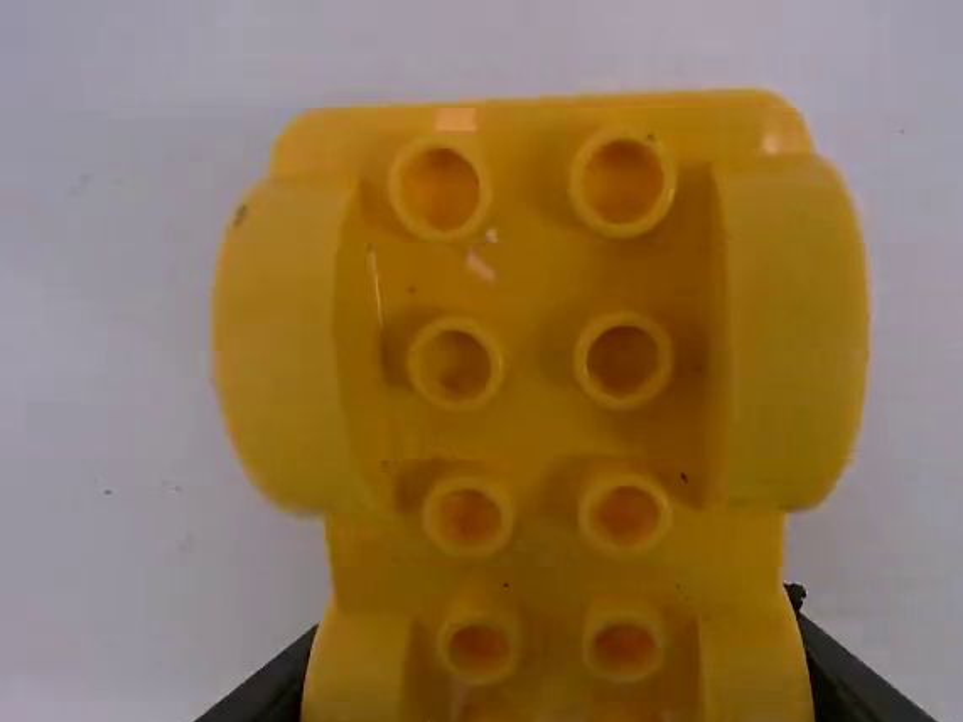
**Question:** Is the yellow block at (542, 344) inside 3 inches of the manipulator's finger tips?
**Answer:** yes

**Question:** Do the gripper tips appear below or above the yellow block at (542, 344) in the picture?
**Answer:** below

